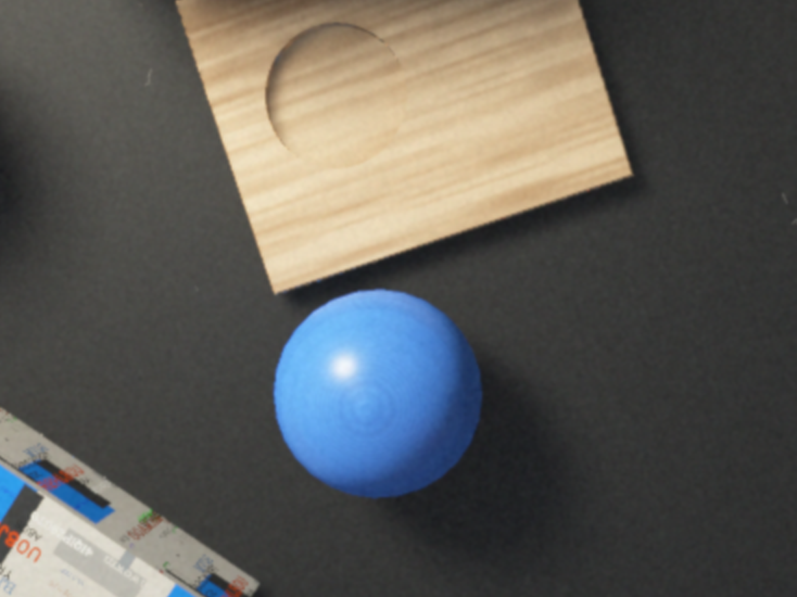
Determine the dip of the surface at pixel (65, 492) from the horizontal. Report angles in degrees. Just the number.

90

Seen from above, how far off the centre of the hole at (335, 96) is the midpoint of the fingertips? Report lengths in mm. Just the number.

118

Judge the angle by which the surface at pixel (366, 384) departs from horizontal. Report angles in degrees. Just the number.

11

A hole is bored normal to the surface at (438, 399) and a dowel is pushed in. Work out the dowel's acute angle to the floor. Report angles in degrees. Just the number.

52

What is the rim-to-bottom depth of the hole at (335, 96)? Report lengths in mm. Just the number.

4

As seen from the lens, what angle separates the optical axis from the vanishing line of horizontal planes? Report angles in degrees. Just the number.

85

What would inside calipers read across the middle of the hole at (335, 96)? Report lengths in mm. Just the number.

42

